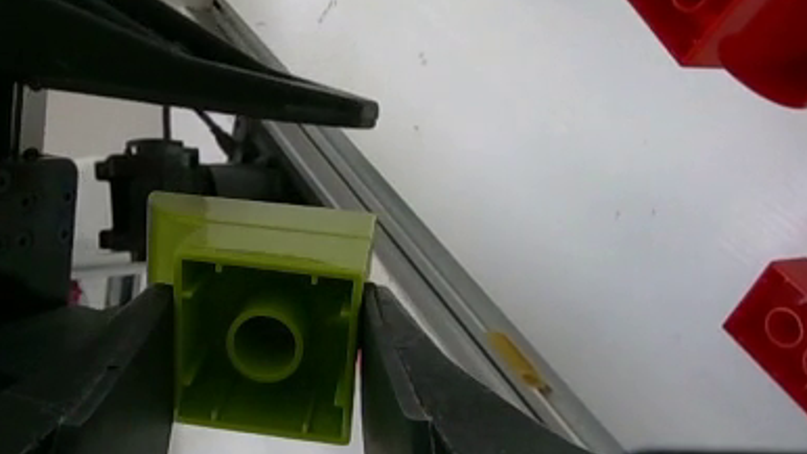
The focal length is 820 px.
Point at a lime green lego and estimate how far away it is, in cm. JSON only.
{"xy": [266, 277], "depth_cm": 14.3}
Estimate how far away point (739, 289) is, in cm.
30.1
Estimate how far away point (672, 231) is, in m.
0.326
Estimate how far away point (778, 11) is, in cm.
21.8
